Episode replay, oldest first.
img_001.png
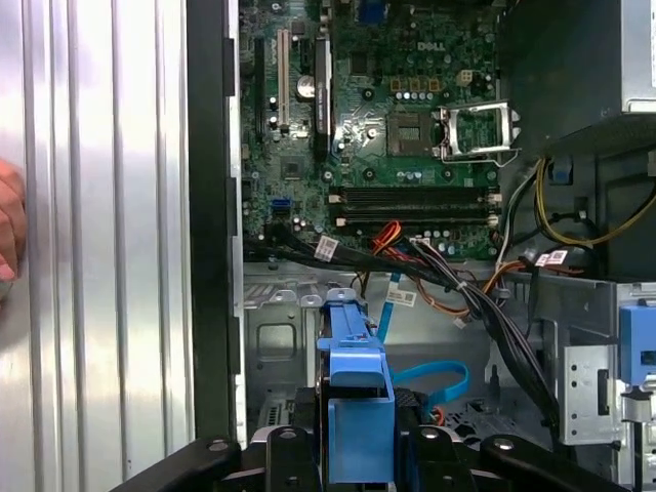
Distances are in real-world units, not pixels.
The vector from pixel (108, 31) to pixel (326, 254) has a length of 12.0 inches.
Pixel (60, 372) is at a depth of 15.0 inches.
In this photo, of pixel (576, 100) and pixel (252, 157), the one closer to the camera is pixel (576, 100).
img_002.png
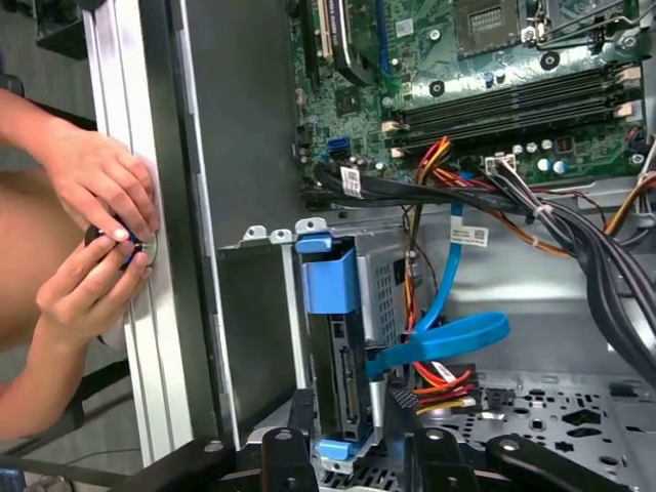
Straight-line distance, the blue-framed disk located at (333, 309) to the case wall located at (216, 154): 4.4 inches.
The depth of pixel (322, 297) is 8.0 inches.
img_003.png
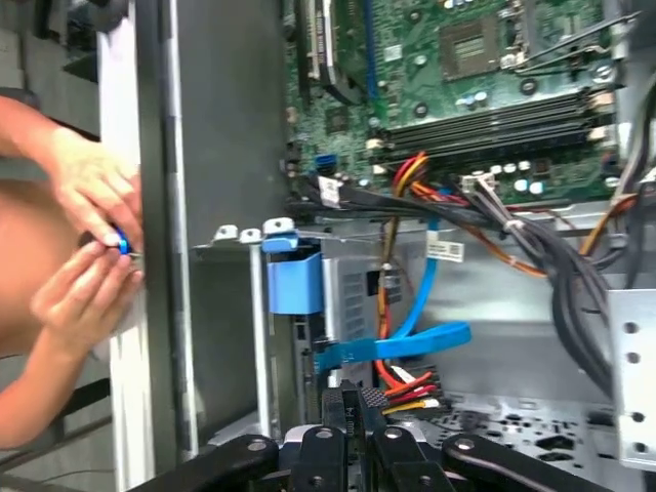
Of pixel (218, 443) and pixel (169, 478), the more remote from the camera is pixel (218, 443).
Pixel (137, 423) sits 19.2 inches from the camera.
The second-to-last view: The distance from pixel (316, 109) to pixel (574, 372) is 11.4 inches.
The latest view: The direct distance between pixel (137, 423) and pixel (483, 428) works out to 16.1 inches.
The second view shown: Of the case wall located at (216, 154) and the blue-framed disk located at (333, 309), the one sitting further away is the case wall.
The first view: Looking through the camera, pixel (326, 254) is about 12.1 inches away.
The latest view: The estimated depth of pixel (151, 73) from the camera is 8.9 inches.
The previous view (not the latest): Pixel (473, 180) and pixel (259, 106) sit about 6.2 inches from each other.
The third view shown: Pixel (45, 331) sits 19.3 inches from the camera.
